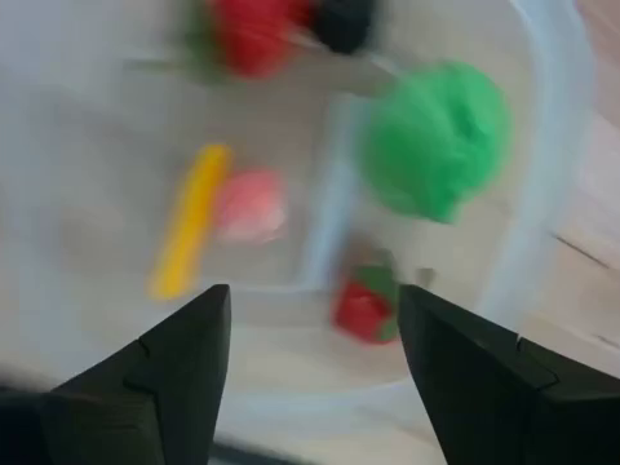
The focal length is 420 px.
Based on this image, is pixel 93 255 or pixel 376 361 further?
pixel 376 361

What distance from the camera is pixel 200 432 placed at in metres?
0.077

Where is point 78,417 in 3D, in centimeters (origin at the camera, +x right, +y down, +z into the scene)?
(-2.1, 1.7, 3.6)

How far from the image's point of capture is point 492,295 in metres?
0.220

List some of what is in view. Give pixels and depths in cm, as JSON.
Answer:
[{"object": "yellow stick", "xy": [189, 221], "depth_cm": 17.5}, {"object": "green ball", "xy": [435, 140], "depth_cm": 14.9}]

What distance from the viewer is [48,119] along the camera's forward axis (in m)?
0.154

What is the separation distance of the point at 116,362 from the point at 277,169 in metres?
0.120

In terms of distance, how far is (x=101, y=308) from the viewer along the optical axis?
0.190 m

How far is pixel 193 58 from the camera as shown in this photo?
15.0 centimetres

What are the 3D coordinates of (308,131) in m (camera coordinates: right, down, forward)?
(-0.001, -0.040, 0.168)

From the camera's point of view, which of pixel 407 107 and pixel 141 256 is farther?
pixel 141 256

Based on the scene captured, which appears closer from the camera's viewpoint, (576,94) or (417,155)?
(417,155)

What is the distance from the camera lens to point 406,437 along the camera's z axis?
258 millimetres

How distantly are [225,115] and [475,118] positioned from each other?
9.2 cm

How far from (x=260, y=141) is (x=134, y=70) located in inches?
2.06

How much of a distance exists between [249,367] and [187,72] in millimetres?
144

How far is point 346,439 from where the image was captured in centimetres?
25.1

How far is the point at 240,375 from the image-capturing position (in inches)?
8.56
